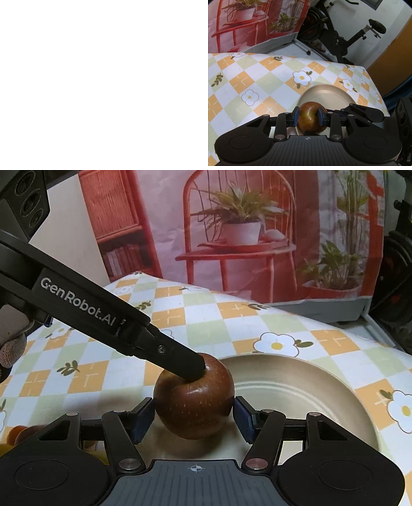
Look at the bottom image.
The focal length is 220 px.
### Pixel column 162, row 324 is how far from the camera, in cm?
32.4 centimeters

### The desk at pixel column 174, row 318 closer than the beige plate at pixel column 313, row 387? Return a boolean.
False

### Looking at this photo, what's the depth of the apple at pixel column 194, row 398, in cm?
11.9 centimeters

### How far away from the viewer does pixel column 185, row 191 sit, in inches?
23.6 inches

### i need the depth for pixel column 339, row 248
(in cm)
73.2 centimeters

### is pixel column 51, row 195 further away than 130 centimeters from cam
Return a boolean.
False

